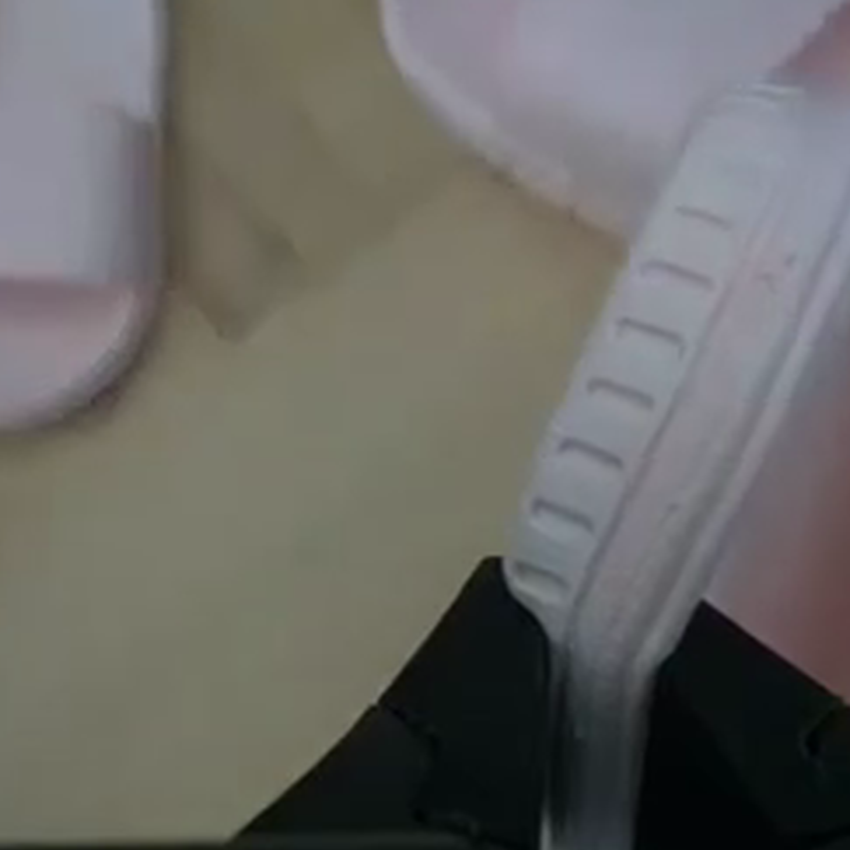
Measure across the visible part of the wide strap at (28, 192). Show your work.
True span ≈ 7.7 cm
Edges: (27, 280), (31, 91)
Apparent span = √((31 − 27)² + (280 − 91)²) = 189 px
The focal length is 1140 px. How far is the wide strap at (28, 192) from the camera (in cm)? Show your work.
Distance from the camera = focal length × true span / apparent span = 1140 × 7.7 / 189 = 46.4 cm
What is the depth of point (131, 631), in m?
0.442
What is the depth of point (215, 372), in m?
0.476
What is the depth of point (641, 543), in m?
0.089
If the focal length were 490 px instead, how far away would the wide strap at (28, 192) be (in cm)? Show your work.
Distance from the camera = focal length × true span / apparent span = 490 × 7.7 / 189 = 20.0 cm
